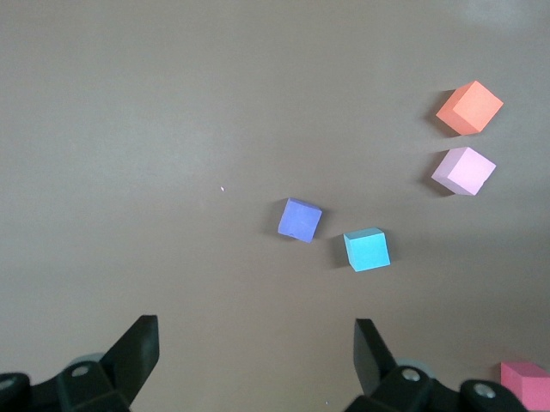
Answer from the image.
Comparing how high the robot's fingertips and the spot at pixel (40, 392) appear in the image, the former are higher.
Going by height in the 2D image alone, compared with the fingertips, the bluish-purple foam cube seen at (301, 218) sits higher.
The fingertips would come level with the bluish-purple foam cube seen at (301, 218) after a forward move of 0.411 m.
